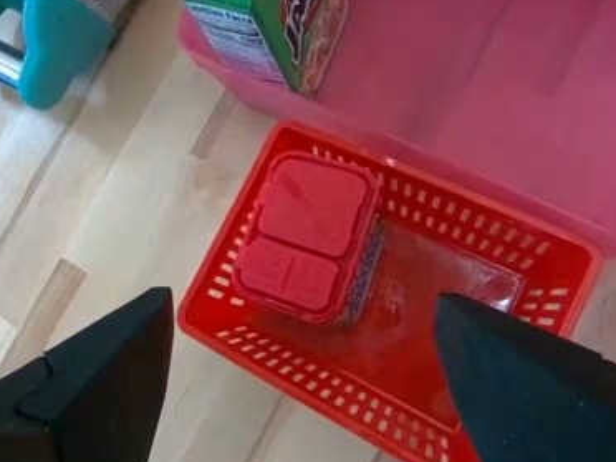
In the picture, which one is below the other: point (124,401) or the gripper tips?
point (124,401)
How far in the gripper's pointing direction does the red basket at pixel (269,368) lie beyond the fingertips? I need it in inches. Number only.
4.2
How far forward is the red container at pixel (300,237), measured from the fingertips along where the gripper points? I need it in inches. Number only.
4.1
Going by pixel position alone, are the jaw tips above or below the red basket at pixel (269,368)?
above
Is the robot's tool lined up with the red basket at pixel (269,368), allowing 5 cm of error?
nope
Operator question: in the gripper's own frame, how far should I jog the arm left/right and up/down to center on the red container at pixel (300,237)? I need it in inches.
0.3 right / 1.0 down
